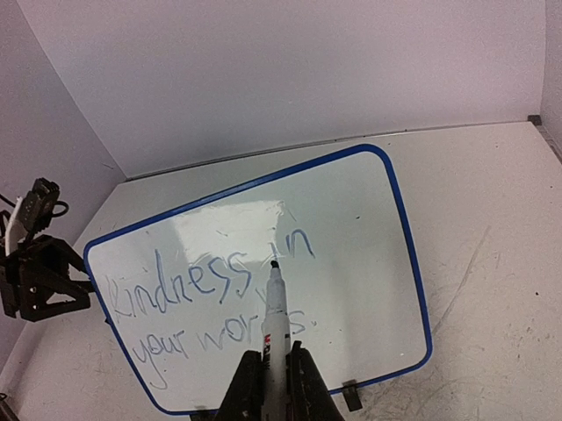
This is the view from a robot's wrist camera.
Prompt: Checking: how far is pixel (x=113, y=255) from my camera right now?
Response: 0.258 m

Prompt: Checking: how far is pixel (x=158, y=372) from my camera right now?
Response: 0.275 m

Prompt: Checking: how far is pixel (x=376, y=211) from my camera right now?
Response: 0.222 m

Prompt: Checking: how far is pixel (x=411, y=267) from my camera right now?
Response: 0.225 m

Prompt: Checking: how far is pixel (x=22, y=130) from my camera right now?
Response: 0.592 m

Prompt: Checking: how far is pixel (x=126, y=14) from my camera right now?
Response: 0.521 m

